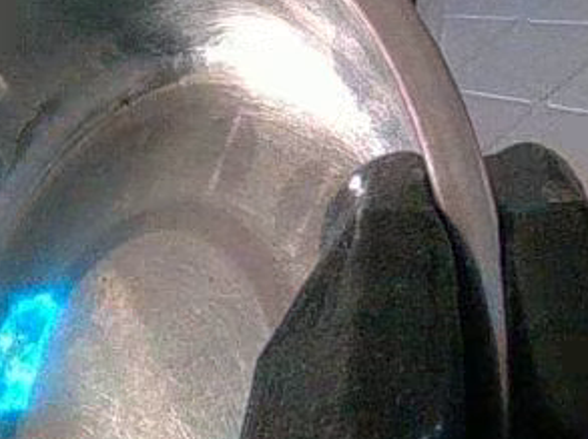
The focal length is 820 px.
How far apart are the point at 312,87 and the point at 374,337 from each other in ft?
0.258

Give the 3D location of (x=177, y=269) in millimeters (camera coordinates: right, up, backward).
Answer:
(-21, -9, -159)

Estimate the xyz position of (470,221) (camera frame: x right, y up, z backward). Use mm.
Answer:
(17, 0, -76)

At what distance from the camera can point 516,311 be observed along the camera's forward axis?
0.224 feet

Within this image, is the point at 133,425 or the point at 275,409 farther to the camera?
the point at 133,425

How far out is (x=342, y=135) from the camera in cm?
13.0

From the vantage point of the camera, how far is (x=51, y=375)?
176 millimetres

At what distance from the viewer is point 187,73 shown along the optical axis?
6.42 inches

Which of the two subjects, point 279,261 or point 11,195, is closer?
point 279,261

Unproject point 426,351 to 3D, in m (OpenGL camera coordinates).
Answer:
(0.010, -0.010, -0.064)

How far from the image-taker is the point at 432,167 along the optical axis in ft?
0.265

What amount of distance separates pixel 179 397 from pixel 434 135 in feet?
0.279

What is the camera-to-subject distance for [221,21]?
14.7 centimetres

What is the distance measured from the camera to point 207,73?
0.522 ft

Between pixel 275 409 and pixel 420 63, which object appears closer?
pixel 275 409

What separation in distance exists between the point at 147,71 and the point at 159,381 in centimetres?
6.1

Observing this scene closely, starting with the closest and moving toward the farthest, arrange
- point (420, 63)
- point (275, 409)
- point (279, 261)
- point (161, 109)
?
1. point (275, 409)
2. point (420, 63)
3. point (279, 261)
4. point (161, 109)

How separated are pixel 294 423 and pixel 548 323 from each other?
22mm

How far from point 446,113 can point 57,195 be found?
4.80 inches

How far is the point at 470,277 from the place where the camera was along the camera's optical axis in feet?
0.244

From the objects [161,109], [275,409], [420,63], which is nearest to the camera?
[275,409]

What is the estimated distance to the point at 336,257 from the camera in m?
0.074

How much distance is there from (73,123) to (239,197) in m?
0.050
